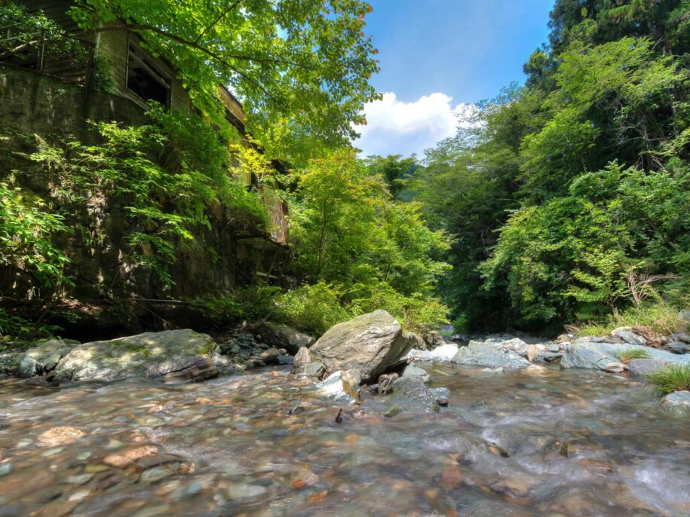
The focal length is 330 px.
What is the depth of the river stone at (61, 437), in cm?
244.3
